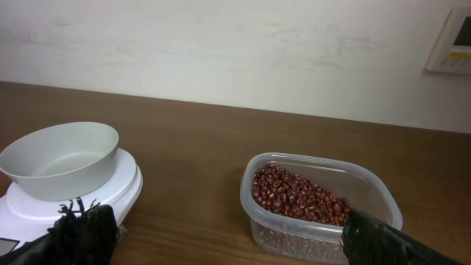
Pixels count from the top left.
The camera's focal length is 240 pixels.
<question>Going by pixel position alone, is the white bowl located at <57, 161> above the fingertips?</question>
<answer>Yes.</answer>
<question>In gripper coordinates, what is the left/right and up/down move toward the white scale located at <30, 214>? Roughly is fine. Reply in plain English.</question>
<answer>Shift 22cm left and 11cm down.</answer>
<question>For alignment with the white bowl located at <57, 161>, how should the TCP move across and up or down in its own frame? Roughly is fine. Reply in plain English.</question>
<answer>Shift 24cm left and 10cm down.</answer>
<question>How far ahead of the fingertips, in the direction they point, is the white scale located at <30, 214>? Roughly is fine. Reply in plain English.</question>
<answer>12cm ahead.</answer>
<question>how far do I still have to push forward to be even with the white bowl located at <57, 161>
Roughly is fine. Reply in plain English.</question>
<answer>About 20cm, forward only.</answer>
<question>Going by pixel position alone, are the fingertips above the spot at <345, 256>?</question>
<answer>Yes.</answer>
